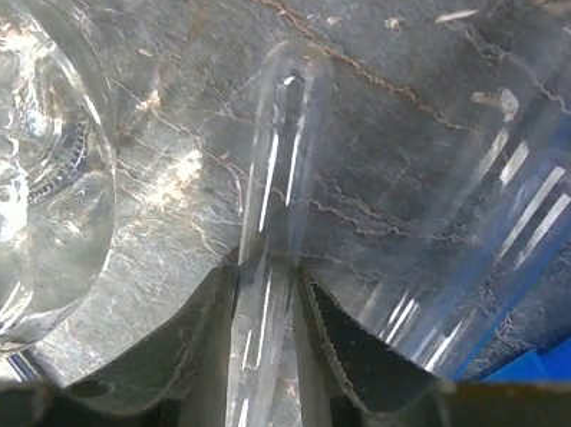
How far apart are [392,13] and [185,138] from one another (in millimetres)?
54

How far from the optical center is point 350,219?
0.142m

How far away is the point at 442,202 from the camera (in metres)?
0.139

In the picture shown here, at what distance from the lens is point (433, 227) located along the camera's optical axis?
14.3 centimetres

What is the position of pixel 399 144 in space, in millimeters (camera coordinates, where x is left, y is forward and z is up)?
(-27, 132, 16)

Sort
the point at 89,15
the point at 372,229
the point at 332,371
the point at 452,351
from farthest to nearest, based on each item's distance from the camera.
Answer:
1. the point at 452,351
2. the point at 372,229
3. the point at 89,15
4. the point at 332,371

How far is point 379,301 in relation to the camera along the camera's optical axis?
0.155m

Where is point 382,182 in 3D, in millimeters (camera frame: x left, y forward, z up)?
(-23, 137, 8)

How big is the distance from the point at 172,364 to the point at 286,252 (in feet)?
0.221

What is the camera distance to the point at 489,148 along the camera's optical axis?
13.2cm

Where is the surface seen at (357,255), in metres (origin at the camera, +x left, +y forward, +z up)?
(-0.019, 0.148, -0.011)

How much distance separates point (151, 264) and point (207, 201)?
26mm

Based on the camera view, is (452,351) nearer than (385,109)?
No

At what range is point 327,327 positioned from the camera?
10.0 centimetres

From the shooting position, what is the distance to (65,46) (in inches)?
4.67

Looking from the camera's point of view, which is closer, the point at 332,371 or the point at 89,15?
the point at 332,371

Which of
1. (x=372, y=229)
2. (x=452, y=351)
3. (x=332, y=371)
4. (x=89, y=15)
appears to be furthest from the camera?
(x=452, y=351)

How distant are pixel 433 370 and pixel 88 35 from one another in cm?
13.1

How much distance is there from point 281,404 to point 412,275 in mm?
62

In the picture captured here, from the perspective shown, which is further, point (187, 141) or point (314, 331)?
point (187, 141)

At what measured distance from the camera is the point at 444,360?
0.166 meters

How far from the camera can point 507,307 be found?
15.5 cm

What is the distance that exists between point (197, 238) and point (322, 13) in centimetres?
6.4
